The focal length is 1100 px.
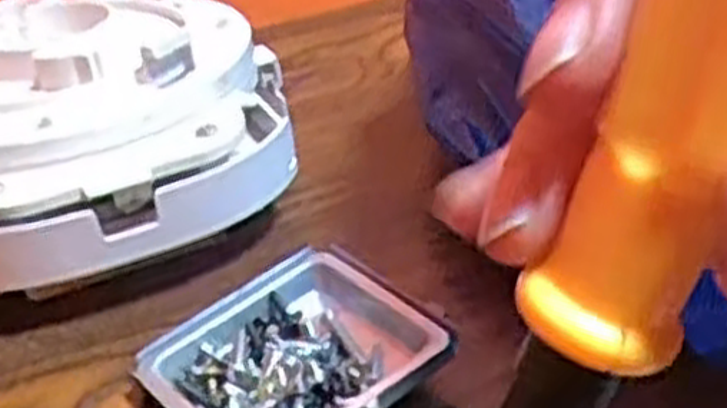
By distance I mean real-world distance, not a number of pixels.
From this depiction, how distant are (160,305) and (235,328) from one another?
0.04m

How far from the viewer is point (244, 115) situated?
0.38 meters

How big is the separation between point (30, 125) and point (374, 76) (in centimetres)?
17.7

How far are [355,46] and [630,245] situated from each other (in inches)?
16.12

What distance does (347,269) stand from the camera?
1.118ft

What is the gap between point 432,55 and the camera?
382mm

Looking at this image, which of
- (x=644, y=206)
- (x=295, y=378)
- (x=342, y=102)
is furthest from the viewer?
(x=342, y=102)

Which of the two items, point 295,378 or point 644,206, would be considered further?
point 295,378

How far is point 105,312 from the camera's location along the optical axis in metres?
0.36

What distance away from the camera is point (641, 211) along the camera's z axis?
115 mm

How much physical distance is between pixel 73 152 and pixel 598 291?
26.1 centimetres

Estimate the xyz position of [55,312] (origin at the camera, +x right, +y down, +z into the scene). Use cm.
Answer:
(-9.8, 3.5, 36.5)

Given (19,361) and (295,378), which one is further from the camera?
(19,361)

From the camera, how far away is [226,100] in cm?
38.0

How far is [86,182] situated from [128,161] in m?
0.01

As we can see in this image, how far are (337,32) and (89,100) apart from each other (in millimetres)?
182

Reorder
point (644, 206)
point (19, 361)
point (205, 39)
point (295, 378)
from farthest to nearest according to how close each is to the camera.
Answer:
point (205, 39)
point (19, 361)
point (295, 378)
point (644, 206)

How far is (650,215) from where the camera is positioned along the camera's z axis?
11.5cm

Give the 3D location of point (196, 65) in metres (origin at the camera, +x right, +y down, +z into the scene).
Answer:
(-0.057, -0.048, 0.389)

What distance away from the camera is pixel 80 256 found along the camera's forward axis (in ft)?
1.13

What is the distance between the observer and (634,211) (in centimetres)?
11.5

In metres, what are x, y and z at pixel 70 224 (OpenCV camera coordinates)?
(-0.087, 0.006, 0.340)

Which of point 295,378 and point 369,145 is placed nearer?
point 295,378
